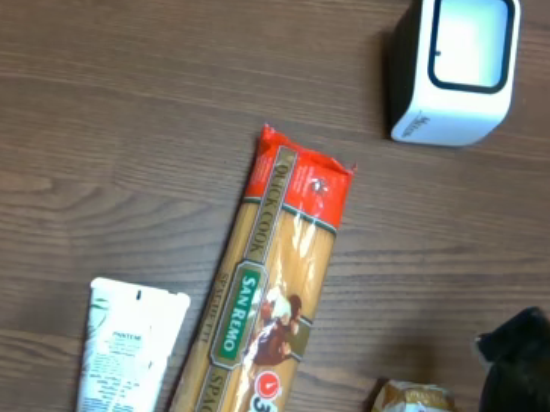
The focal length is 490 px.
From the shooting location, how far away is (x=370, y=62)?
496 mm

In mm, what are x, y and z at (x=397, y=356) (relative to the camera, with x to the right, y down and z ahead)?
(100, 125, 420)

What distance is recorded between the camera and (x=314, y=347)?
1.323ft

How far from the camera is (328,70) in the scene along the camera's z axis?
0.482m

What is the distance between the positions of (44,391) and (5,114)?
227mm

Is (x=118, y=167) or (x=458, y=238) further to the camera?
(x=458, y=238)

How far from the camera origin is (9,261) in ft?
1.178

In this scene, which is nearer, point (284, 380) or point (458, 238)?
point (284, 380)

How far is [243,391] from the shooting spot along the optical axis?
336 mm

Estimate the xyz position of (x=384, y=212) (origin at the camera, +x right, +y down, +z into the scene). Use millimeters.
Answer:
(96, 6, 455)

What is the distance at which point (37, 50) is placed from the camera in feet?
1.352

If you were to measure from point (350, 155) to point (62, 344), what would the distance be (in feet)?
0.965

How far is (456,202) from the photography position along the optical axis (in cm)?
47.7

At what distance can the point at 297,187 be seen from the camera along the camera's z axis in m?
0.396

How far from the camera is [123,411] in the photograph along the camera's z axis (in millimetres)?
325

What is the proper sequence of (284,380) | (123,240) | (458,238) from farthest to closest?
(458,238) > (123,240) > (284,380)

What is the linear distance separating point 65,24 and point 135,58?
70mm

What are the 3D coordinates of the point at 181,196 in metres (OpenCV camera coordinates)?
(-0.080, -0.008, 0.409)

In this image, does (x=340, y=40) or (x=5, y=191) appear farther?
(x=340, y=40)

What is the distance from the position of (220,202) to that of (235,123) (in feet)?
0.247

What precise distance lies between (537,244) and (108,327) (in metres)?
0.393

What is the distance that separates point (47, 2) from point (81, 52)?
0.059m

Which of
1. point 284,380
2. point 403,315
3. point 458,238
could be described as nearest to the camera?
point 284,380
